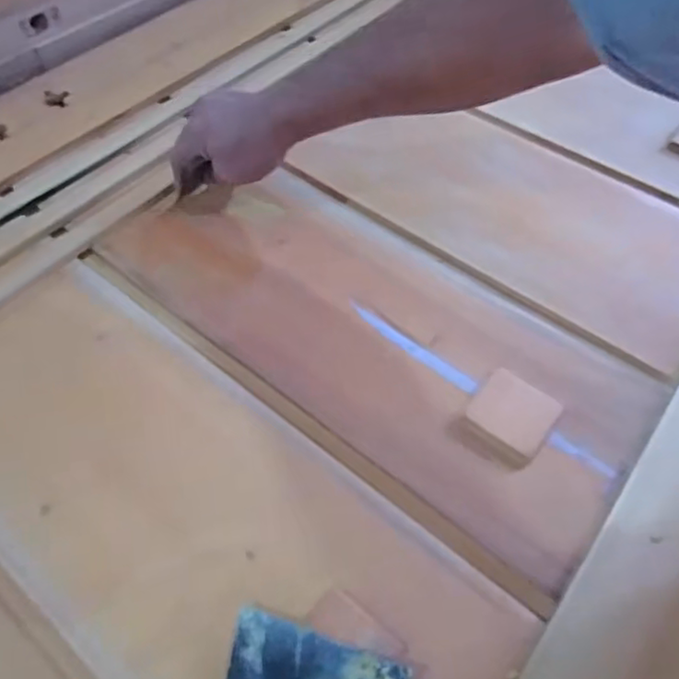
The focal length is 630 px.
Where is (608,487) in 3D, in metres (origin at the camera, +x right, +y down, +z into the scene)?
(0.196, 0.106, 0.470)

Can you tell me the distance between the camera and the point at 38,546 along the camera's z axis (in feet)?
1.462

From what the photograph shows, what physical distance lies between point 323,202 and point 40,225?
0.280 m

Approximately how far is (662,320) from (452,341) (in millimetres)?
191

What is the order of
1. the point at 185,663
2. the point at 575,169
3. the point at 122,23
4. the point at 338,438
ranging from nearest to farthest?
the point at 185,663 < the point at 338,438 < the point at 575,169 < the point at 122,23

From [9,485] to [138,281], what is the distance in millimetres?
198

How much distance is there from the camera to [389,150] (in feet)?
2.193

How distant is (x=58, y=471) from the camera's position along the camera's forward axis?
19.47 inches

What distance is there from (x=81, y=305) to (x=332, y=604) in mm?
345

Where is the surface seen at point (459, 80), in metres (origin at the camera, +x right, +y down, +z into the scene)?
(0.084, -0.183, 0.429)

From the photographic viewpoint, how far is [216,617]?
0.406 meters

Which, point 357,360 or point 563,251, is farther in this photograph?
point 563,251

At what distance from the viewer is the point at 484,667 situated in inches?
15.71

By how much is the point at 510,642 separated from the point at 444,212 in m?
0.390

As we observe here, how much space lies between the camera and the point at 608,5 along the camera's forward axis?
32.2cm

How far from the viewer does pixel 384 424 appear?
19.83 inches

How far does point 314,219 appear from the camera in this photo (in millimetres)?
621

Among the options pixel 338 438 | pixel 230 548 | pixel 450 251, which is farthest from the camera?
pixel 450 251

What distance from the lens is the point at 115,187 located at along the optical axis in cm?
63.9

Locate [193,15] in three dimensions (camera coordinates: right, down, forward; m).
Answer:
(-0.195, -0.435, 0.805)

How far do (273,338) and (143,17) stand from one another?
0.606 meters

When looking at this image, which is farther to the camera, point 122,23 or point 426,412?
point 122,23

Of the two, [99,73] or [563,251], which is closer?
[563,251]
